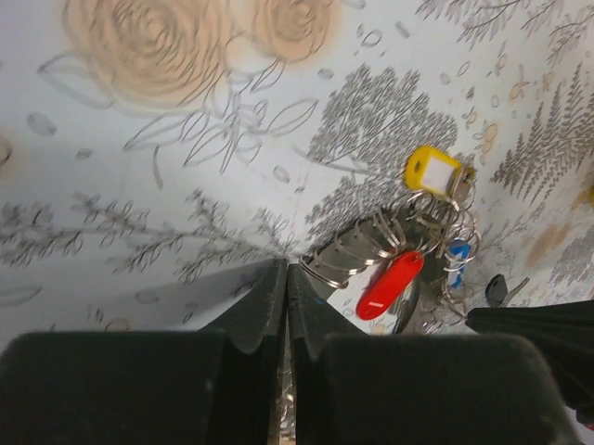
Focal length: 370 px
pixel (424, 189) z-depth: 18.1 cm
pixel (424, 189) ↔ pixel (574, 165) distance: 19.6 cm
pixel (592, 130) z distance from camera: 27.7 cm
pixel (244, 107) camera depth: 11.2 cm
